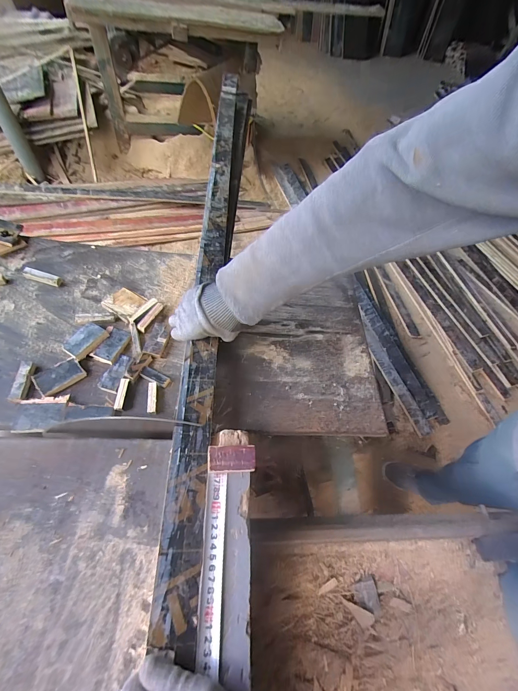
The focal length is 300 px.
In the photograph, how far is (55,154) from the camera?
155.4cm

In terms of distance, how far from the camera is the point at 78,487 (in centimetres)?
40.5

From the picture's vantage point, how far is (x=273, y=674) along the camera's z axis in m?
0.395

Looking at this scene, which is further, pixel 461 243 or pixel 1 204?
pixel 1 204

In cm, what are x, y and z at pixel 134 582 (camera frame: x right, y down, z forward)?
(-15.2, 29.0, 37.0)

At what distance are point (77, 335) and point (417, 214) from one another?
517 mm

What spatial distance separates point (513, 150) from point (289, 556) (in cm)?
52.8

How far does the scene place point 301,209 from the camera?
0.361m

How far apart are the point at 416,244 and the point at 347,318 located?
0.316 metres

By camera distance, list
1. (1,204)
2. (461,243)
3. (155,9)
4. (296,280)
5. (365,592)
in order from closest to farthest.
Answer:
(461,243)
(296,280)
(365,592)
(155,9)
(1,204)

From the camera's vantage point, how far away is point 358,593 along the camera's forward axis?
443 mm

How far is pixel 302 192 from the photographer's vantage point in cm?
211.9

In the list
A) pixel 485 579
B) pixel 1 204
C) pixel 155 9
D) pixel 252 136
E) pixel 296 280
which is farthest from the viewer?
pixel 252 136

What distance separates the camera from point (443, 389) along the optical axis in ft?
4.846

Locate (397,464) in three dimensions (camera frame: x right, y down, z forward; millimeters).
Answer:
(559, 481, 1214)

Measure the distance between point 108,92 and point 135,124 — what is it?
0.204m

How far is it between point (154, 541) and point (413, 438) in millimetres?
1225

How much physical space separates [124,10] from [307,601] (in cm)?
174.0

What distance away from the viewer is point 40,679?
1.044ft

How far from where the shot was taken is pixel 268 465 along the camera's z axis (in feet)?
2.876

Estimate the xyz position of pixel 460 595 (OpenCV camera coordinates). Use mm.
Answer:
(320, 395, 477)

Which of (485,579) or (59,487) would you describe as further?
(485,579)
